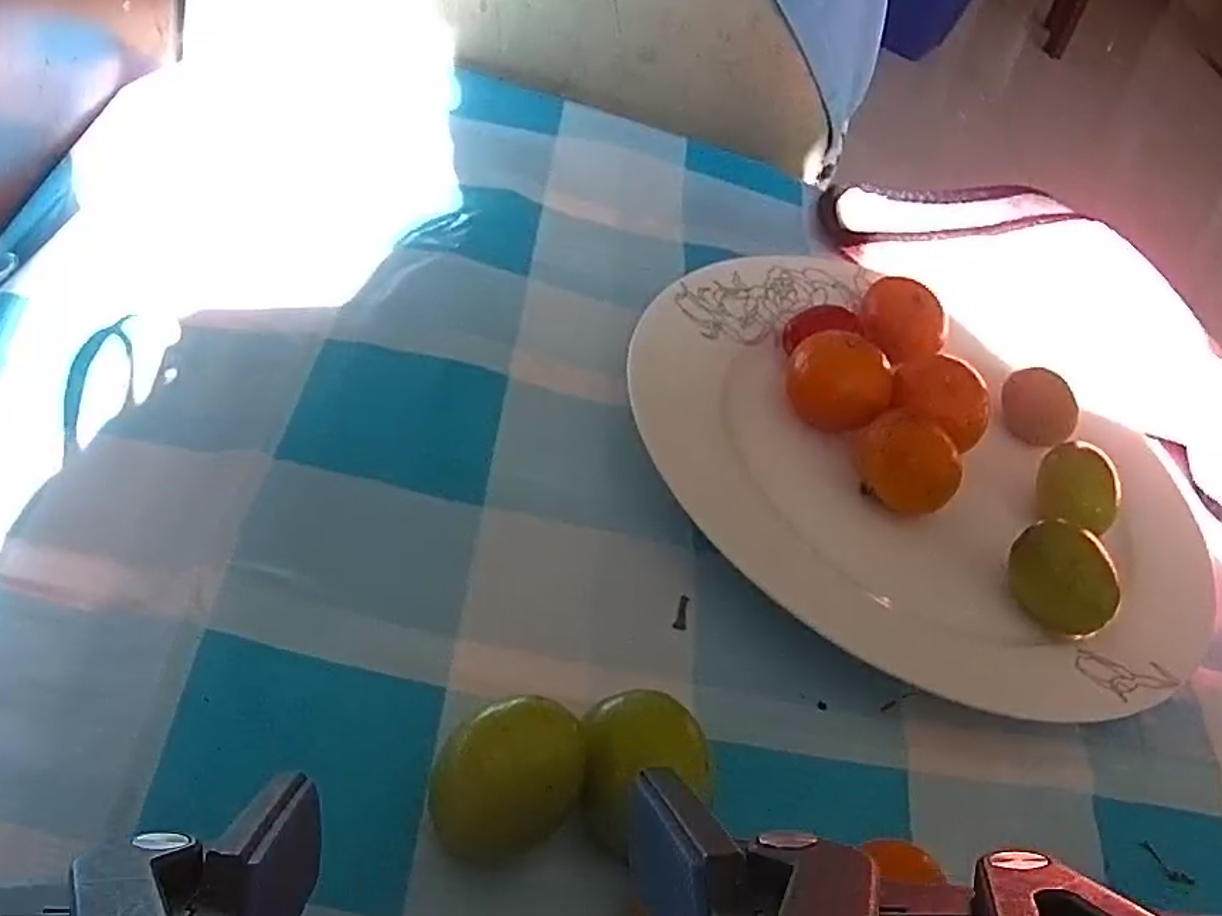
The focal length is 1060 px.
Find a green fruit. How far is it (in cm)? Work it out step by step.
Pixel: (638, 728)
Endpoints: (581, 799), (698, 724)
Apparent size = √((698 - 581)² + (799 - 724)²) = 139 px
Actual size ≈ 2.8 cm
Distance from the camera = focal length × actual size / apparent size = 1060 × 2.8 / 139 = 21.4 cm
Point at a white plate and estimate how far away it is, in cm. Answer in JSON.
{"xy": [915, 600], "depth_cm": 26.6}
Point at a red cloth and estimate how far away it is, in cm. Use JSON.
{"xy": [1041, 280], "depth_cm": 38.8}
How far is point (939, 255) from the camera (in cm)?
39.7
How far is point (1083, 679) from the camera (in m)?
0.246
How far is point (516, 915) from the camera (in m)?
0.201
